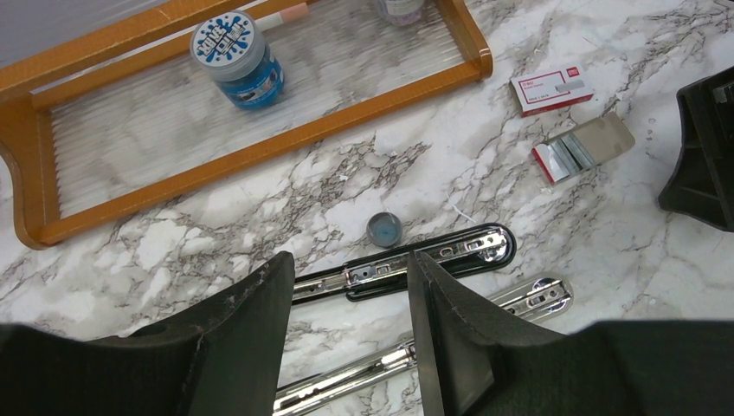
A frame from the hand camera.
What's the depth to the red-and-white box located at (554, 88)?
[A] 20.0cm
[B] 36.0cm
B

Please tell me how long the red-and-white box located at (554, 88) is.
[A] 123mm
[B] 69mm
B

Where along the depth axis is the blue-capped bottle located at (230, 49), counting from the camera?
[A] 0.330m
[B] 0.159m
A

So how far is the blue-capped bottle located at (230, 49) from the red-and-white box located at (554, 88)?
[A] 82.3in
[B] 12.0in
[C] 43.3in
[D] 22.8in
B

